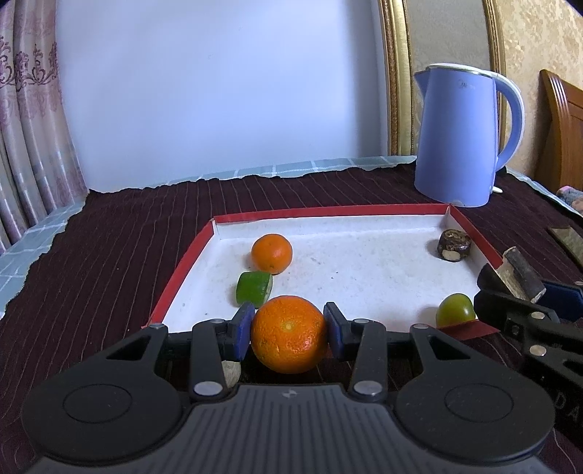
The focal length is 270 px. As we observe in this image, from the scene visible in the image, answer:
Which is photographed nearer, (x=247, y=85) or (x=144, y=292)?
(x=144, y=292)

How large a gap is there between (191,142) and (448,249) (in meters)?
0.860

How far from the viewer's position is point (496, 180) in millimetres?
466

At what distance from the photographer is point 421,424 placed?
0.142 ft

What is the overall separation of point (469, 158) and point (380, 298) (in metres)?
0.297

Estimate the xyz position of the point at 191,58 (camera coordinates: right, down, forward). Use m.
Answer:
(-0.317, -0.598, 0.700)

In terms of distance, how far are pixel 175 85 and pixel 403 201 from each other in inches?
31.61

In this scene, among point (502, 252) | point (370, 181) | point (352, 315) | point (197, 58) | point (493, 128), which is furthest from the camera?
point (197, 58)

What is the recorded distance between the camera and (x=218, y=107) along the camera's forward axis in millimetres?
791

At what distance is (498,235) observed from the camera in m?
0.304

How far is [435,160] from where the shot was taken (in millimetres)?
391

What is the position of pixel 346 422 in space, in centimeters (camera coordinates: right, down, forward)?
(1.2, 3.8, 4.8)

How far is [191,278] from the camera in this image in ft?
0.895

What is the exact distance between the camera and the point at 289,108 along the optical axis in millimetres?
784

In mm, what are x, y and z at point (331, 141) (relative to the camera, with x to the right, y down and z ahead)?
(136, -327, 831)

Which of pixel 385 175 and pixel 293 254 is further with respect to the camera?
pixel 385 175

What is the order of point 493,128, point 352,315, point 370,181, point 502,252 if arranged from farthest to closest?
1. point 370,181
2. point 493,128
3. point 502,252
4. point 352,315

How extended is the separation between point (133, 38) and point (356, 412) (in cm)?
111.2

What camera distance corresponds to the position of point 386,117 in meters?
0.699

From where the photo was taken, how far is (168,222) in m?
0.425

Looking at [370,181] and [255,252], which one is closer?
[255,252]

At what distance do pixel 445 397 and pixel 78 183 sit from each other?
52.87 inches

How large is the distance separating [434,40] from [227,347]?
869 millimetres
